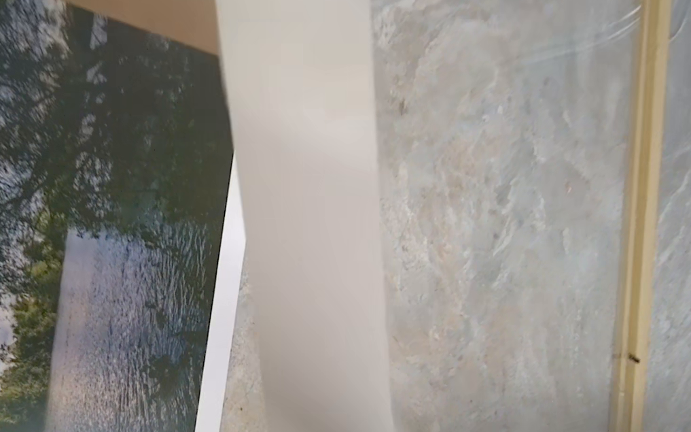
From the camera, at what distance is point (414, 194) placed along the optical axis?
0.35 metres

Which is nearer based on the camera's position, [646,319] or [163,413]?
[163,413]

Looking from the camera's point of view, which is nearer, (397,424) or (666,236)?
(397,424)

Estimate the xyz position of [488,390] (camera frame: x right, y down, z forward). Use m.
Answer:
(0.113, 0.135, 0.388)

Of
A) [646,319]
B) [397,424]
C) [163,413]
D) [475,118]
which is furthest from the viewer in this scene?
[646,319]

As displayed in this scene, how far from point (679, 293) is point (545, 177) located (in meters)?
0.21

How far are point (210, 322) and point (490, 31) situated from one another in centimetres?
29.3

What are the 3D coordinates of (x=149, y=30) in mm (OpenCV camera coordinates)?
(-110, -95, 255)

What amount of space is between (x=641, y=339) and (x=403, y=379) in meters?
0.27

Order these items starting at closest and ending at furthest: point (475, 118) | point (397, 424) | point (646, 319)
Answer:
point (397, 424), point (475, 118), point (646, 319)

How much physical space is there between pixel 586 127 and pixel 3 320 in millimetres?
464

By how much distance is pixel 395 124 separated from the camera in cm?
34.9

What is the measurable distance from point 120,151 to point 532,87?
32.6cm

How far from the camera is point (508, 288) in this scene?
40.4 cm

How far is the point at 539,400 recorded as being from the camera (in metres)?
0.42

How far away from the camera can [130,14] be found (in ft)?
0.82

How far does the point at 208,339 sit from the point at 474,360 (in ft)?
0.73

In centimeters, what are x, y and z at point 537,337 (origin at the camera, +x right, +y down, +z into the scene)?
(15.6, 10.0, 42.0)

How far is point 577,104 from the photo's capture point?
453 millimetres

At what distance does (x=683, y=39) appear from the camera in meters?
0.54

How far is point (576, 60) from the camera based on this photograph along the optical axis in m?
0.45

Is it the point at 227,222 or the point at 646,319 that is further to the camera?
the point at 646,319

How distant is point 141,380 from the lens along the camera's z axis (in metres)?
0.23
